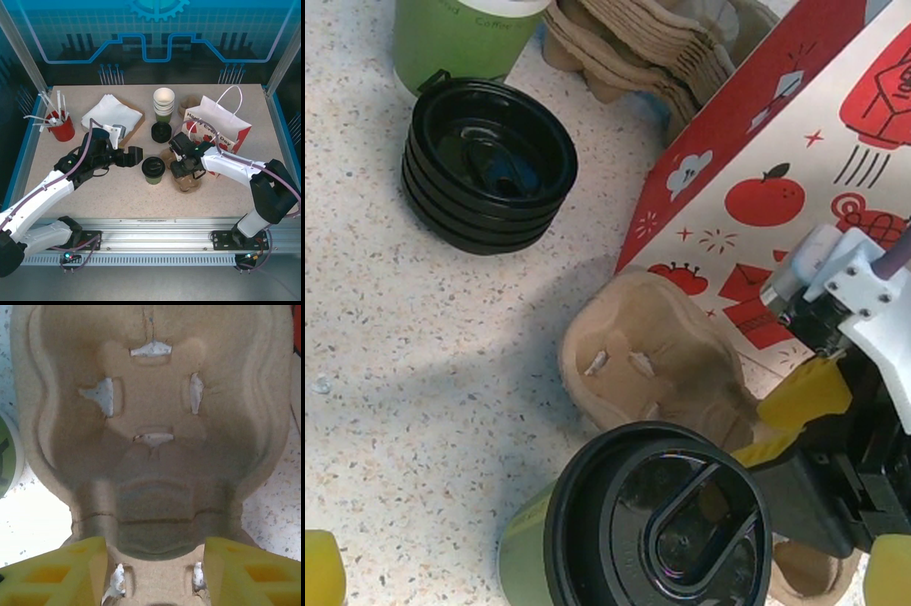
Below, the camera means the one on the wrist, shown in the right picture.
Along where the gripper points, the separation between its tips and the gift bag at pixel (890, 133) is 8 in.
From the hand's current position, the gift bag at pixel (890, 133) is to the right.
